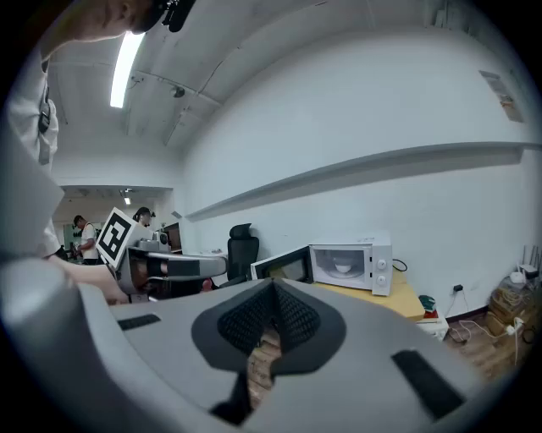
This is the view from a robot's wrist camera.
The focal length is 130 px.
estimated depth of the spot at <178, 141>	2.51 m.
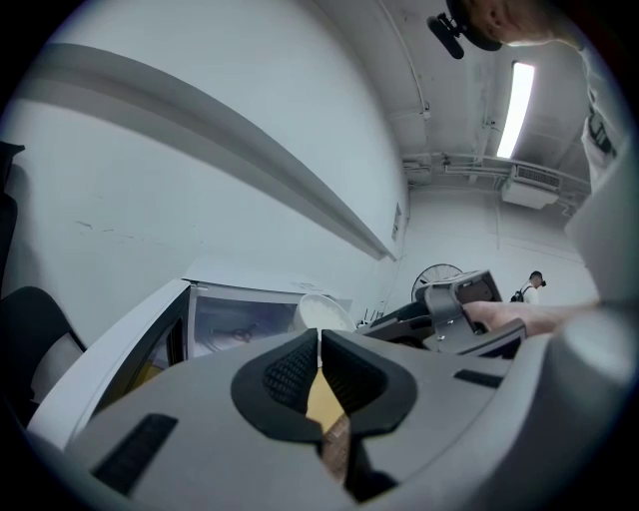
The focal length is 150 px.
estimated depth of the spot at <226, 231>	0.61 m.
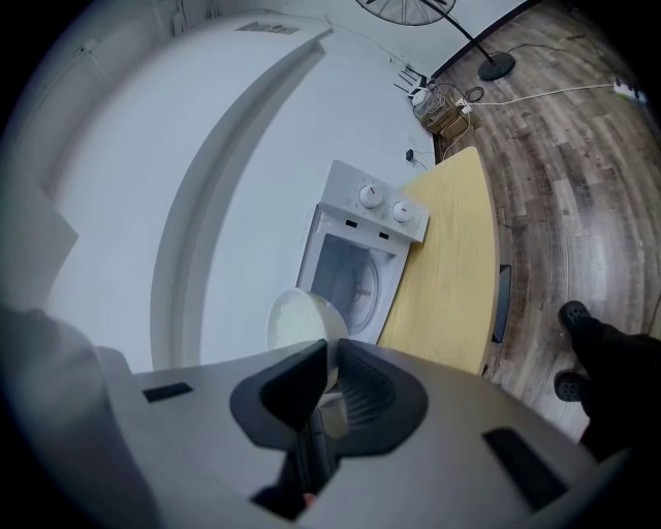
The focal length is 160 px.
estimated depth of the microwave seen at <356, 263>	0.52 m.
